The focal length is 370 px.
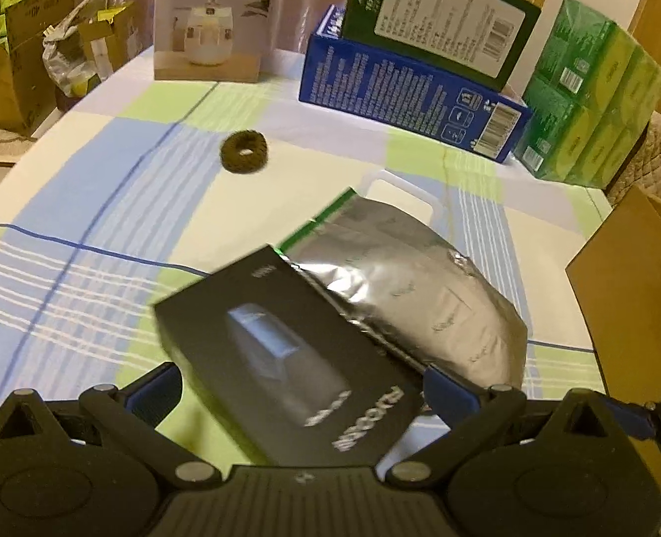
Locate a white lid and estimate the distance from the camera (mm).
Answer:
[405, 196], 246 mm

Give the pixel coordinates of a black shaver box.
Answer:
(284,354)

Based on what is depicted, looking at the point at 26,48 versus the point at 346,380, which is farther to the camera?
the point at 26,48

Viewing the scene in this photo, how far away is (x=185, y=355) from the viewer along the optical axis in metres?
0.150

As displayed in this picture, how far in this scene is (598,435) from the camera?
0.065 metres

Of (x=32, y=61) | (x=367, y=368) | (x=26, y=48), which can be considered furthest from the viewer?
(x=32, y=61)

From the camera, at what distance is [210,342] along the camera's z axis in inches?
6.17

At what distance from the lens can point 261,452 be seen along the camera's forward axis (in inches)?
5.33

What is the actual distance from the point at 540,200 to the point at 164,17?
491 millimetres

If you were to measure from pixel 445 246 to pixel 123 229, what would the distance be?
21.5 centimetres

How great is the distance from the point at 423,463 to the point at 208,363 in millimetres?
113

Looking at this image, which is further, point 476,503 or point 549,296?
point 549,296

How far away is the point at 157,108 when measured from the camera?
329 millimetres

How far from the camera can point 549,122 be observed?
394 millimetres

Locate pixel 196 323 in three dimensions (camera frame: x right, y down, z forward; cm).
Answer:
(-6.1, 2.5, 16.1)

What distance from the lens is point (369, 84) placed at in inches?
14.63

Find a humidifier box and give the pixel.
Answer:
[215, 23]

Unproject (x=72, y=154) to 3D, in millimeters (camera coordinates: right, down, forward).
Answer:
(-231, -105, 262)

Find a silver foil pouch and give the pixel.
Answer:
(418, 290)

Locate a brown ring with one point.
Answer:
(244, 152)

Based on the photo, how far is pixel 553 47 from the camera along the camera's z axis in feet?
1.142

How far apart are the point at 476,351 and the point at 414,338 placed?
0.045 metres
